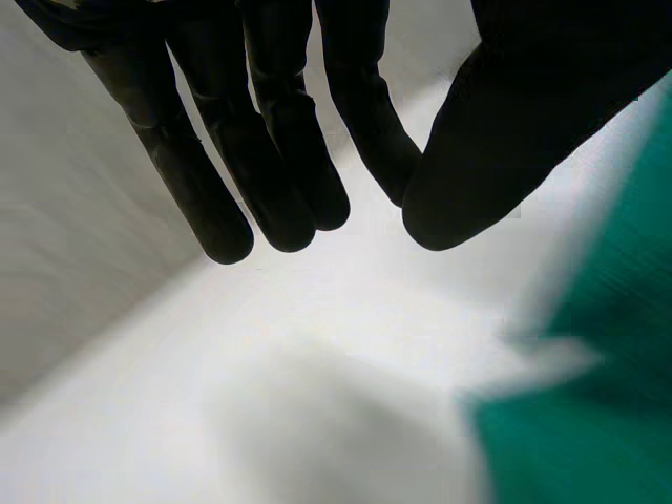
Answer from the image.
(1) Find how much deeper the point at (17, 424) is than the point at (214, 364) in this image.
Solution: Approximately 83 millimetres.
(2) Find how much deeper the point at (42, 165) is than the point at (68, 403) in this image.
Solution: Approximately 71 millimetres.
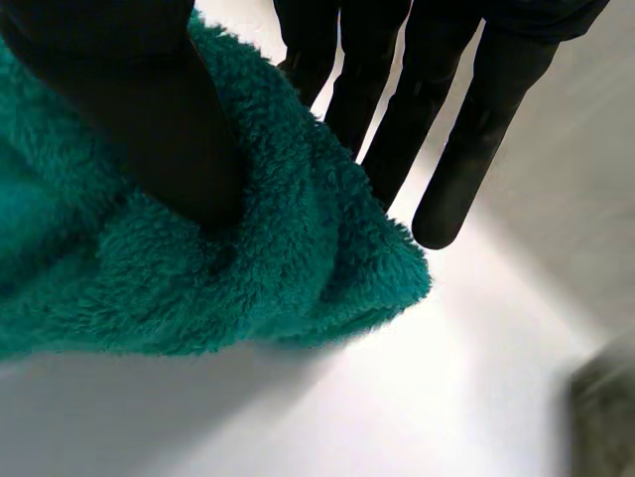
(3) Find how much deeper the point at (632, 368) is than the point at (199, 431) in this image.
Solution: Approximately 168 millimetres.
